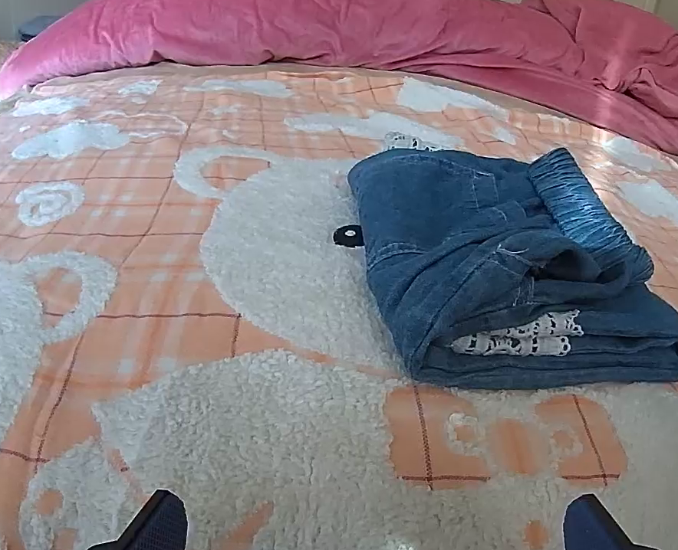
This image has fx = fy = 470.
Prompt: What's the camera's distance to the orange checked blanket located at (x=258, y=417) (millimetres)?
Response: 173

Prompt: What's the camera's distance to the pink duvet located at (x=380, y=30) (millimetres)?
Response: 796

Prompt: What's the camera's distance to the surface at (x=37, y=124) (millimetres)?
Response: 481

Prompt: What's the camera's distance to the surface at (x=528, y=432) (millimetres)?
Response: 173

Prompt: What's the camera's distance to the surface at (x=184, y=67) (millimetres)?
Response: 759

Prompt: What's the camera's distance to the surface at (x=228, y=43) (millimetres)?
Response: 771

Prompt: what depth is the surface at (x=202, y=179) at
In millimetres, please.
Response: 345

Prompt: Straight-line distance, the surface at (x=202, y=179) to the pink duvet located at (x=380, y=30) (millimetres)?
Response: 620

